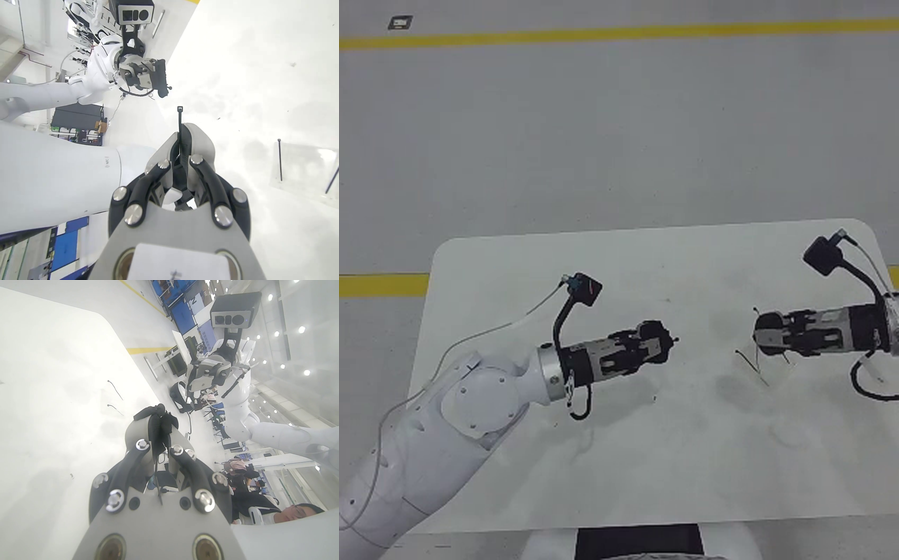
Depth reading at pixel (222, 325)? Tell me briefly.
0.21 m from the camera.
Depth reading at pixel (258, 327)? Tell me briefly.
4.98 m from the camera.
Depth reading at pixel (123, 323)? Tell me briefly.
2.05 m from the camera.
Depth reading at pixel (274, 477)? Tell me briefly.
4.38 m from the camera.
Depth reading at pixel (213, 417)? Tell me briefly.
4.76 m from the camera.
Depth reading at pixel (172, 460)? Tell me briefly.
0.09 m from the camera.
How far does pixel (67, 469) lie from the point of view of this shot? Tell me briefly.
Estimated at 0.24 m.
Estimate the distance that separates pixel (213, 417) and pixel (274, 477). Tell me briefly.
My estimate is 3.08 m.
